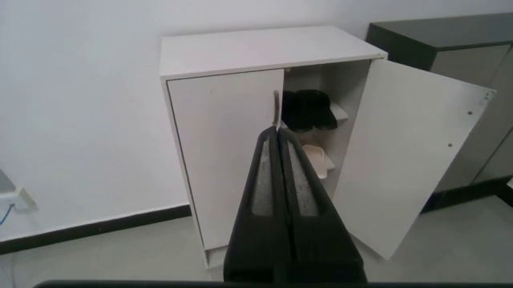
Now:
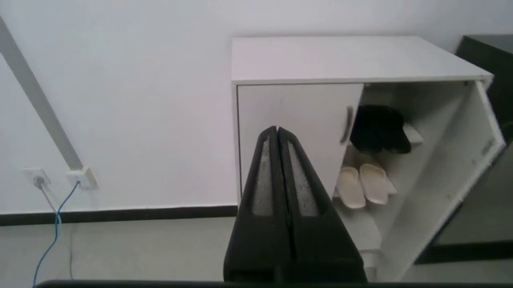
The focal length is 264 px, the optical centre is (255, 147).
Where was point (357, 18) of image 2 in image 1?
[277, 12]
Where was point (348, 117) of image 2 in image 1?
[275, 101]
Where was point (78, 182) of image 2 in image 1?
[12, 205]
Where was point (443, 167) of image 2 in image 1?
[366, 137]
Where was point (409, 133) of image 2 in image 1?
[336, 111]
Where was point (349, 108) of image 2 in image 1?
[276, 92]
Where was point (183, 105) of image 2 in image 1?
[120, 109]
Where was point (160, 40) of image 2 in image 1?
[86, 44]
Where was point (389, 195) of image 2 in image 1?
[328, 170]
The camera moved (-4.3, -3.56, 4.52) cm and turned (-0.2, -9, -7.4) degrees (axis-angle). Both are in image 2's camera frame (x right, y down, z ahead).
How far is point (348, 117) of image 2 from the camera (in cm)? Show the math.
Match in image 1: (275, 101)
Lens distortion: small
With the camera's turn undone = (275, 101) rotated by (0.2, 9, 7.4) degrees = (324, 105)
Disparity in x = 324 - 348 = -24 px
Pixels from centre = 324 - 255 = 69 px
Depth = (focal length · move right - pixels from centre · move ahead) / disparity = (264 · (-4.3) - 69 · 4.52) / (-24) = (-1135.2 - 311.88) / (-24) = -1447.08 / (-24) = 60.3 cm
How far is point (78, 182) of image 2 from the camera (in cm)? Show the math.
Match in image 1: (12, 205)
Lens distortion: small
With the camera's turn undone = (12, 205) rotated by (0.2, 9, 7.4) degrees = (75, 172)
Disparity in y = 172 - 182 = -10 px
Pixels from centre = 172 - 147 = 25 px
Depth = (focal length · move down - pixels from centre · move ahead) / disparity = (264 · (-3.56) - 25 · 4.52) / (-10) = (-939.84 - 113) / (-10) = -1052.84 / (-10) = 105.3 cm
